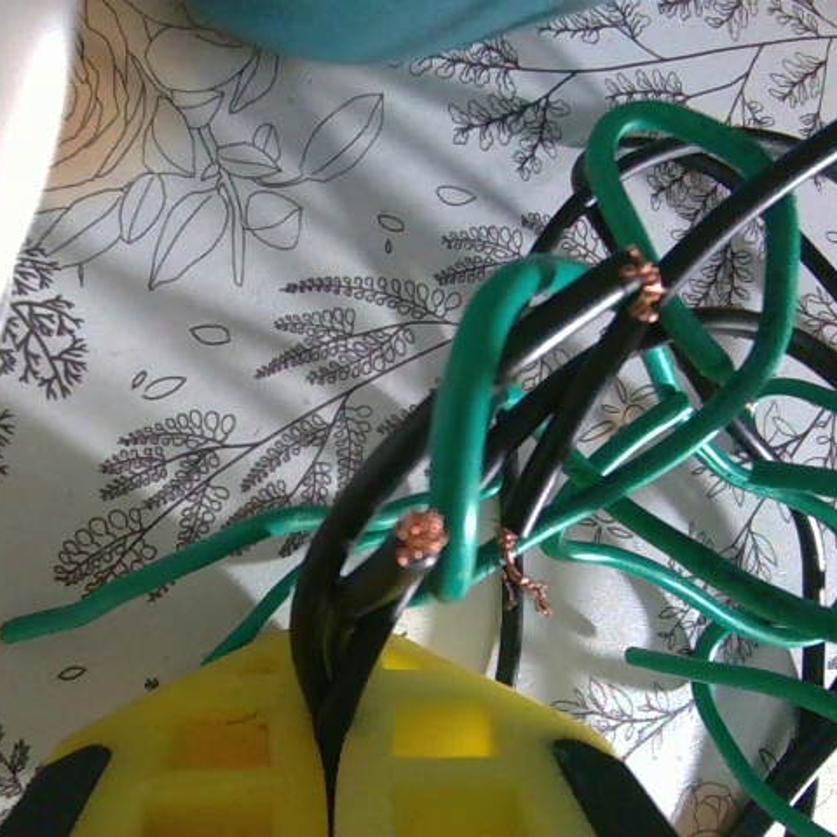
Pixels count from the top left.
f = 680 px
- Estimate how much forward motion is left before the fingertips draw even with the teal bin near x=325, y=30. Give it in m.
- 0.034 meters more.
